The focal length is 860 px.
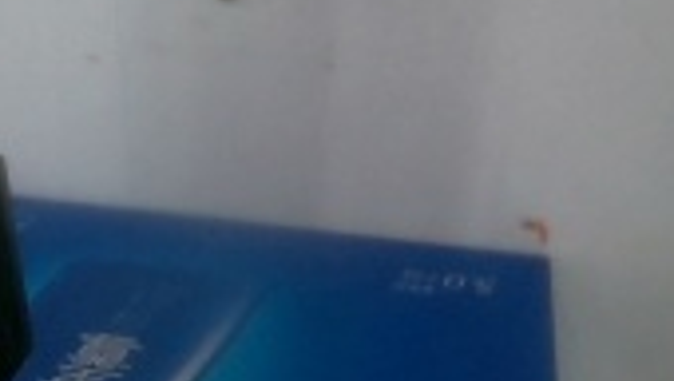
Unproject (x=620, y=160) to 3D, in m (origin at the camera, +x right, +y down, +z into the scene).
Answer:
(0.097, -0.010, 0.290)

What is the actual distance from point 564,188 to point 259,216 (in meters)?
0.112

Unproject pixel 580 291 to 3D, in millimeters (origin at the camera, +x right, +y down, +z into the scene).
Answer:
(89, 36, 311)

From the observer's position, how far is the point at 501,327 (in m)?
0.264

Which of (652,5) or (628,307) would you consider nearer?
(652,5)

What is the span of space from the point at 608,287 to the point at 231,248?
0.445ft

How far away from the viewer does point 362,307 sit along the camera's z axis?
0.273 m

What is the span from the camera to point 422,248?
31.0 cm

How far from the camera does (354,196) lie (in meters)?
0.314

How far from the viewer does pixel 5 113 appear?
0.329 meters

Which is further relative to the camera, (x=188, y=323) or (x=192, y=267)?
(x=192, y=267)

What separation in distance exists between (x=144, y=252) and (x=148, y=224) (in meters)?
0.022

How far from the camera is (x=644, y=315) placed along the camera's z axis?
31.0cm

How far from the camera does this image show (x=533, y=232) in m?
0.306

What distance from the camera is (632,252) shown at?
30.2 centimetres

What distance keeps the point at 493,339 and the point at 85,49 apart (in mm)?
176

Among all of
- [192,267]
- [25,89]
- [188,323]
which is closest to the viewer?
[188,323]

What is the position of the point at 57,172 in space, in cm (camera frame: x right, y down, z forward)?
(-10.7, -0.7, 33.4)

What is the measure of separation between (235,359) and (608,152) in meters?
0.142

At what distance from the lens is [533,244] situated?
1.009 feet

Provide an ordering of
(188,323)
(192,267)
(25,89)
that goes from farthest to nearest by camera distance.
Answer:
(25,89) > (192,267) > (188,323)

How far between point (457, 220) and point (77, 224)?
14.0 cm

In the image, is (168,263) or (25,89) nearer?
(168,263)
